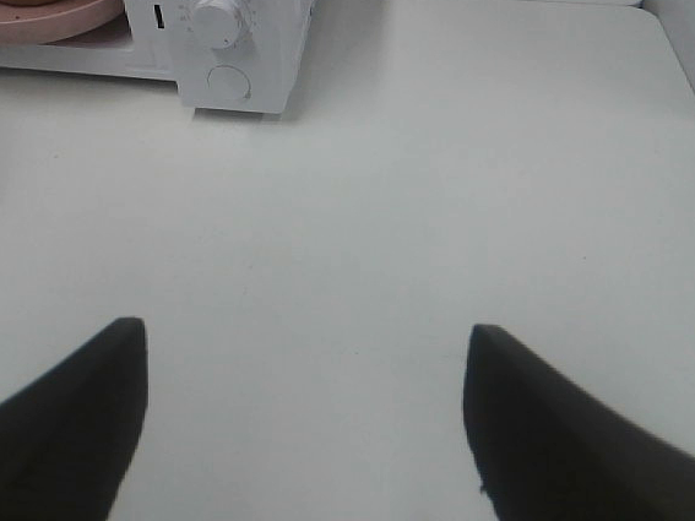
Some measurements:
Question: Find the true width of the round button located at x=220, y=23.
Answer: 4.0 cm

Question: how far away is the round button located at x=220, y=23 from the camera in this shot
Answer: Depth: 43.5 cm.

